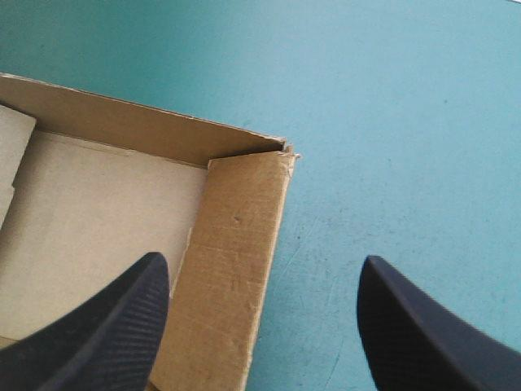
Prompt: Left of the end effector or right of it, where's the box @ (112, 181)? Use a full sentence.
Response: To bring the tool in line with the box, nudge it left.

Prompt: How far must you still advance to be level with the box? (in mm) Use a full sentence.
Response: In the pointing direction, the distance still to close between the jaws and the box is 234 millimetres.

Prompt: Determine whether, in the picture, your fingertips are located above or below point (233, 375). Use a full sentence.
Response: In the picture, the fingertips are above point (233, 375).

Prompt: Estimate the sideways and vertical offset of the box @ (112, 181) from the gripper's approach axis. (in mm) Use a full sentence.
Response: The in-plane displacement from the gripper axis to the box @ (112, 181) amounts to 134 millimetres to the left and 59 millimetres down.

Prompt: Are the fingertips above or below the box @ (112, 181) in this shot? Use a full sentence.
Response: In the shot, the fingertips are below the box @ (112, 181).

